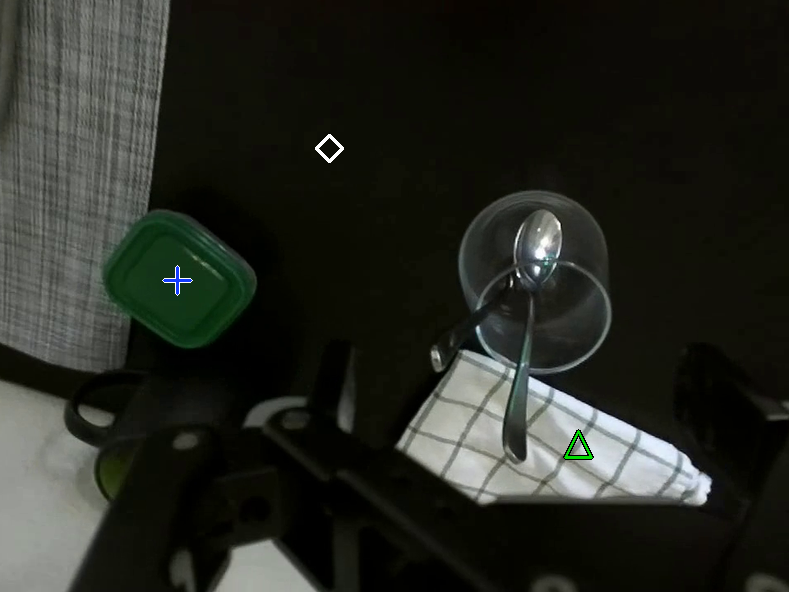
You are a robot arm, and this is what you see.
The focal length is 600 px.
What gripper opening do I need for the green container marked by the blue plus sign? It's about 9.0cm across.
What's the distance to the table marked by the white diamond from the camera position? It's about 39.2cm away.
